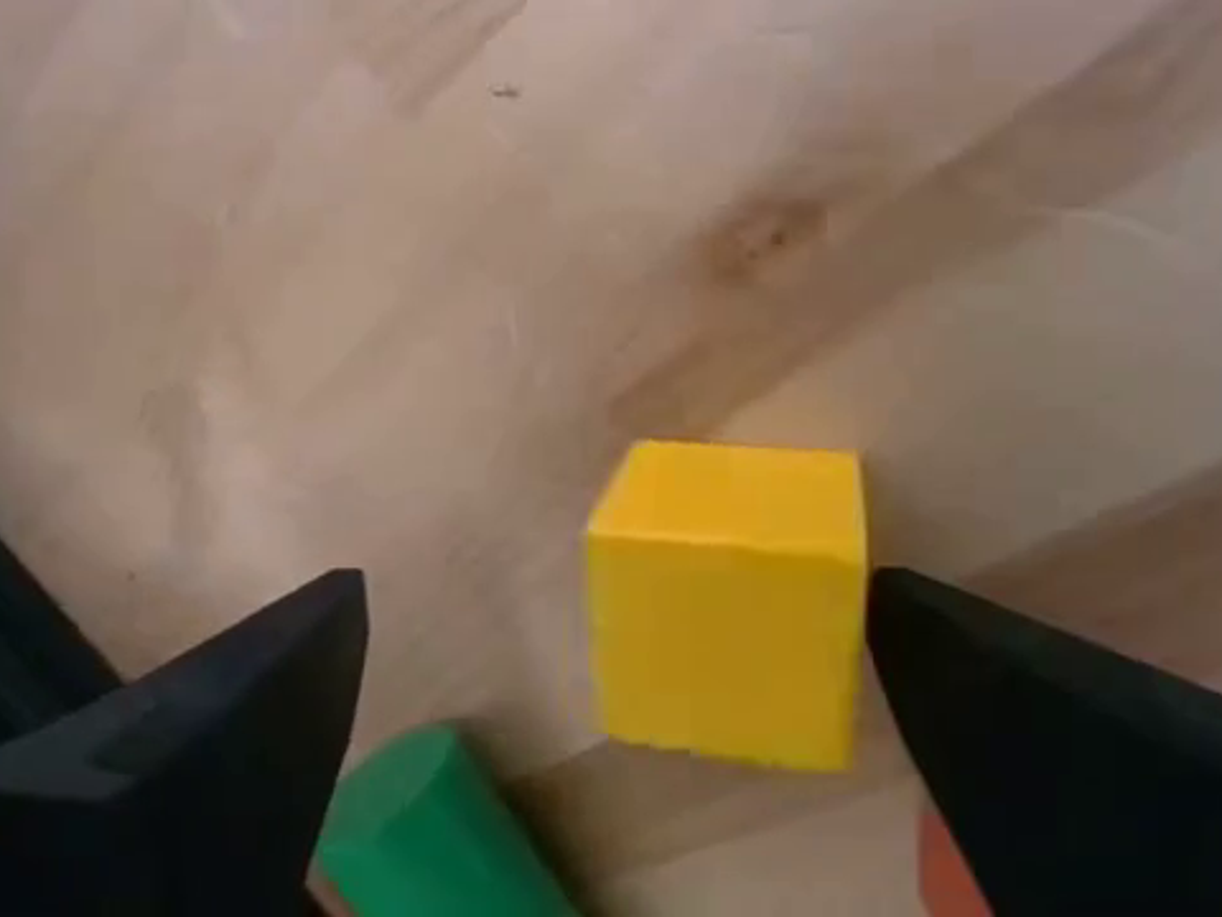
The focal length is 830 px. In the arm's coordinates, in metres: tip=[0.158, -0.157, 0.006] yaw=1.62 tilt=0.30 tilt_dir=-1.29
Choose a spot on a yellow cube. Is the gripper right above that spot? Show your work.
Yellow cube: pixel (724, 599)
Spot straight below the gripper: (610, 610)
Error right in the image: about 0.015 m
Error up in the image: about 0.012 m
Image right, in the arm's axes = (cos(yaw), sin(yaw)) = (cos(1.62), sin(1.62)) = (-0.049, 0.999)
Image up, in the arm's axes = (-sin(yaw), cos(yaw)) = (-0.999, -0.049)
Move = error right * image right + error up * image up = 0.015 * (-0.049, 0.999) + 0.012 * (-0.999, -0.049) = (-0.013, 0.014) m
Goal = tip + move = (0.158, -0.157) + (-0.013, 0.014) = (0.145, -0.143) m
Distance to move = sqrt((-0.013)^2 + 0.014^2) = 0.019 m
Lined up (within 0.02 m)? 0.019 < 0.02, so yes
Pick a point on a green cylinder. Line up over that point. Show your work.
Green cylinder: pixel (439, 821)
Spot straight below the gripper: (610, 610)
Error right in the image: about -0.025 m
Error up in the image: about -0.041 m
Image right, in the arm's axes = (cos(yaw), sin(yaw)) = (cos(1.62), sin(1.62)) = (-0.049, 0.999)
Image up, in the arm's axes = (-sin(yaw), cos(yaw)) = (-0.999, -0.049)
Move = error right * image right + error up * image up = -0.025 * (-0.049, 0.999) + (-0.041) * (-0.999, -0.049) = (0.042, -0.023) m
Goal = tip + move = (0.158, -0.157) + (0.042, -0.023) = (0.200, -0.180) m
Distance to move = sqrt(0.042^2 + (-0.023)^2) = 0.048 m
Lined up before the move (within 0.02 m)? 0.048 >= 0.02, so no
